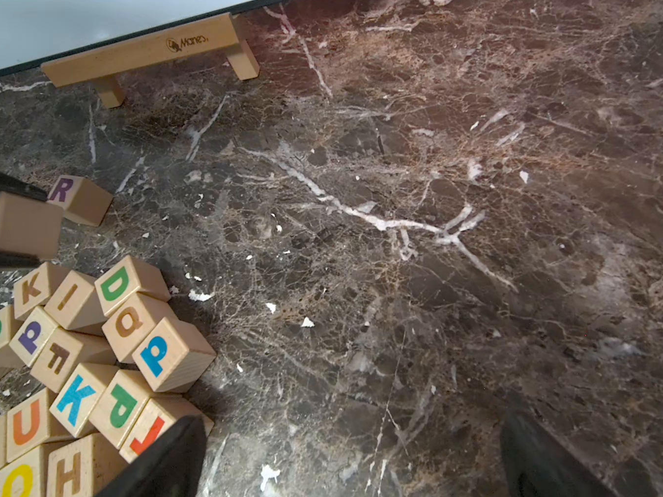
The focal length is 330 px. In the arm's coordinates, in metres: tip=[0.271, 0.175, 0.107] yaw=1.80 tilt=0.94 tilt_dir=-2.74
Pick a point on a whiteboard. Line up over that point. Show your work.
Whiteboard: pixel (9, 3)
Spot straight below the gripper: (390, 424)
Error right in the picture ≈ -0.295 m
Error up in the picture ≈ 0.296 m
Picture right, in the arm's axes = (cos(yaw), sin(yaw)) = (cos(1.80), sin(1.80)) = (-0.227, 0.974)
Picture up, in the arm's axes = (-sin(yaw), cos(yaw)) = (-0.974, -0.227)
Move = error right × picture right + error up × picture up = -0.295 × (-0.227, 0.974) + 0.296 × (-0.974, -0.227) = (-0.221, -0.355) m
Goal = tip + move = (0.271, 0.175) + (-0.221, -0.355) = (0.050, -0.180) m
Distance to move = √((-0.221)² + (-0.355)²) = 0.418 m
Lined up to begin with (within 0.02 m)? 0.418 ≥ 0.02, so no
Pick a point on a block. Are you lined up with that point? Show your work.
Block: pixel (81, 198)
Spot straight below the gripper: (390, 424)
Error right in the picture ≈ -0.243 m
Error up in the picture ≈ 0.153 m
Picture right, in the arm's axes = (cos(yaw), sin(yaw)) = (cos(1.80), sin(1.80)) = (-0.227, 0.974)
Picture up, in the arm's axes = (-sin(yaw), cos(yaw)) = (-0.974, -0.227)
Move = error right × picture right + error up × picture up = -0.243 × (-0.227, 0.974) + 0.153 × (-0.974, -0.227) = (-0.094, -0.271) m
Goal = tip + move = (0.271, 0.175) + (-0.094, -0.271) = (0.177, -0.096) m
Distance to move = √((-0.094)² + (-0.271)²) = 0.287 m
Lined up (within 0.02 m)? 0.287 ≥ 0.02, so no
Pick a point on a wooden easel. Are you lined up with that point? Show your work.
Wooden easel: pixel (212, 34)
Spot straight below the gripper: (390, 424)
Error right in the picture ≈ -0.120 m
Error up in the picture ≈ 0.258 m
Picture right, in the arm's axes = (cos(yaw), sin(yaw)) = (cos(1.80), sin(1.80)) = (-0.227, 0.974)
Picture up, in the arm's axes = (-sin(yaw), cos(yaw)) = (-0.974, -0.227)
Move = error right × picture right + error up × picture up = -0.120 × (-0.227, 0.974) + 0.258 × (-0.974, -0.227) = (-0.224, -0.175) m
Goal = tip + move = (0.271, 0.175) + (-0.224, -0.175) = (0.047, 0.000) m
Distance to move = √((-0.224)² + (-0.175)²) = 0.284 m
Lined up (within 0.02 m)? 0.284 ≥ 0.02, so no
